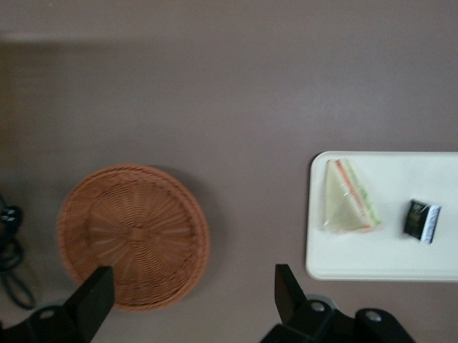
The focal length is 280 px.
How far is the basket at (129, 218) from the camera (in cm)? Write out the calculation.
Physical size ≈ 29.0 cm
Opposite edges: (69, 193), (199, 278)
Size in pixels = sqrt((199 - 69)^2 + (278 - 193)^2) = 155 px
Distance from the camera = focal length * physical size / size in pixels = 280 * 29.0 / 155 = 52.4 cm
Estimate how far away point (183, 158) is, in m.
0.55
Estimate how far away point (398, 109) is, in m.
0.53
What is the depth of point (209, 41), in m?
0.52
